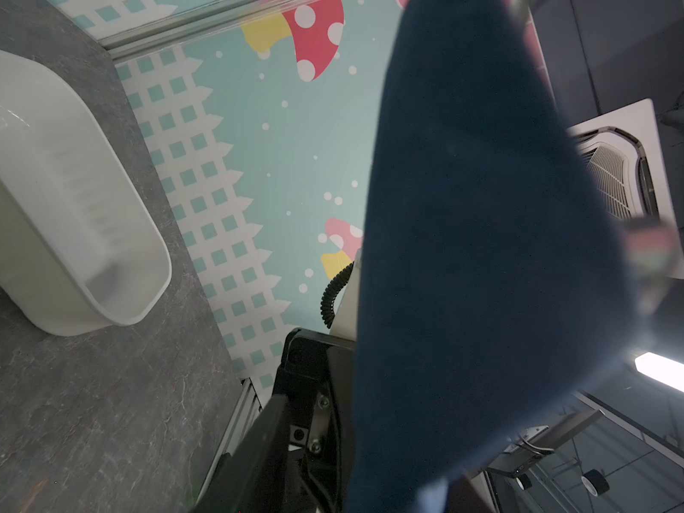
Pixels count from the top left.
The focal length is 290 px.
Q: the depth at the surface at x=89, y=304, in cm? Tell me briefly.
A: The surface at x=89, y=304 sits 24.8 cm from the camera.
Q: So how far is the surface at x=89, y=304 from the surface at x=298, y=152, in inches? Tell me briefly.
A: A string stretched from the surface at x=89, y=304 to the surface at x=298, y=152 would measure 19.7 in.
